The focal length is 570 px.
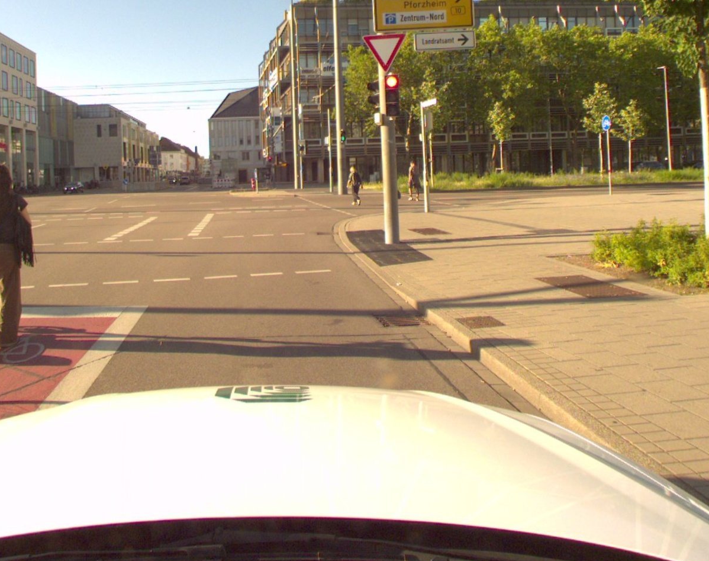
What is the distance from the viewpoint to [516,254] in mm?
9592

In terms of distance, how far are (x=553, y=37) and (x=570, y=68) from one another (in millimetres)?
14038

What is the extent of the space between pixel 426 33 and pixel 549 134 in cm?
6517

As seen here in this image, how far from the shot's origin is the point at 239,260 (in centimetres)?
944

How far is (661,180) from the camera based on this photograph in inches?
1338

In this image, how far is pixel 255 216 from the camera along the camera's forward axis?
18.2m

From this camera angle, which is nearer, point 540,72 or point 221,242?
point 221,242

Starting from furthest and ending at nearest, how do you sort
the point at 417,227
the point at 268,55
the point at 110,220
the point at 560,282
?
1. the point at 268,55
2. the point at 110,220
3. the point at 417,227
4. the point at 560,282

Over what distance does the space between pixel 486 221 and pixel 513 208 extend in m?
4.44

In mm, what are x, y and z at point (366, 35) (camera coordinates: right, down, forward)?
(264, -4696, 10857)

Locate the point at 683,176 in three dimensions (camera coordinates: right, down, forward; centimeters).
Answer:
(1807, -600, 3534)

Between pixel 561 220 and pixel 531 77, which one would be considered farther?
pixel 531 77

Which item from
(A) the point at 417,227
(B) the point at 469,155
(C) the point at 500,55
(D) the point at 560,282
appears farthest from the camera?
(B) the point at 469,155

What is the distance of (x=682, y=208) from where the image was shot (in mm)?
17064

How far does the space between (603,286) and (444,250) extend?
3402 mm

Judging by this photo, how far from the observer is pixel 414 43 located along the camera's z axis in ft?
35.6

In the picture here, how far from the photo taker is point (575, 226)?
1337cm

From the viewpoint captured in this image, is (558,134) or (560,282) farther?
(558,134)

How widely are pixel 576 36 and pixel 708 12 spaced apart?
188ft

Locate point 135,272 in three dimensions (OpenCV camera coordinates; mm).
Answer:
(-3262, -65, 8267)

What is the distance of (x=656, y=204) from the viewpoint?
18.7 meters

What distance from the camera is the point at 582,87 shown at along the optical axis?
190ft

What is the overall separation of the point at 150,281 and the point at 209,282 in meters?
0.83
